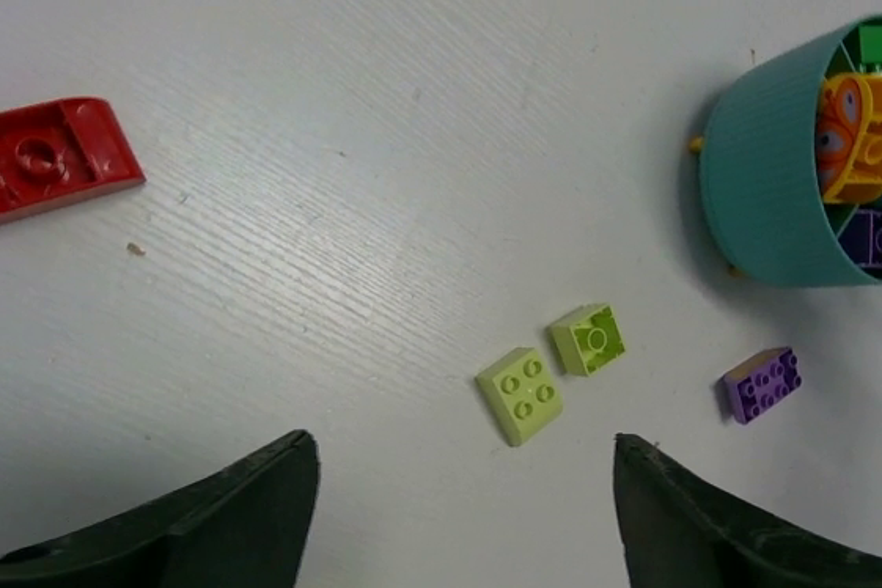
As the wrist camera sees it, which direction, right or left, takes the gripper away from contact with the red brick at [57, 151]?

Right

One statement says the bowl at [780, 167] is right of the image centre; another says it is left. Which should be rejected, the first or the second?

The second

